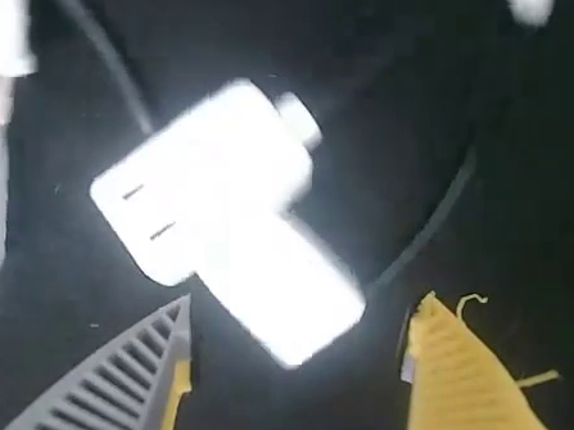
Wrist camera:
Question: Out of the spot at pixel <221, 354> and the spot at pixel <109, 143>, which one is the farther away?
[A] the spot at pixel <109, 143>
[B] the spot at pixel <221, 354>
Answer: [B]

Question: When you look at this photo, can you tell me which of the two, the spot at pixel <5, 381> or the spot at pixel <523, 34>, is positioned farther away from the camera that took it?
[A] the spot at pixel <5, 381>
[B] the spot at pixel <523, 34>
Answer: [A]

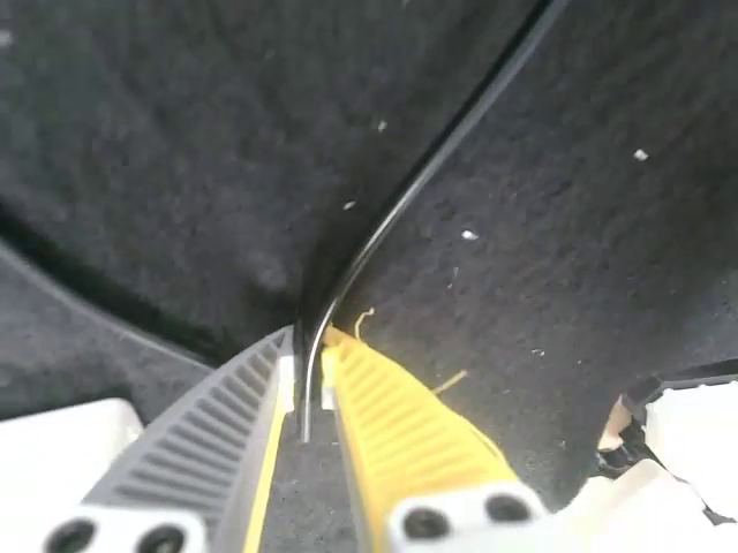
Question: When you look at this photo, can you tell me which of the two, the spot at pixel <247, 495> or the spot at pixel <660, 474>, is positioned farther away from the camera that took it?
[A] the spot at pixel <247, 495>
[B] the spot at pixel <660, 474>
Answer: [B]

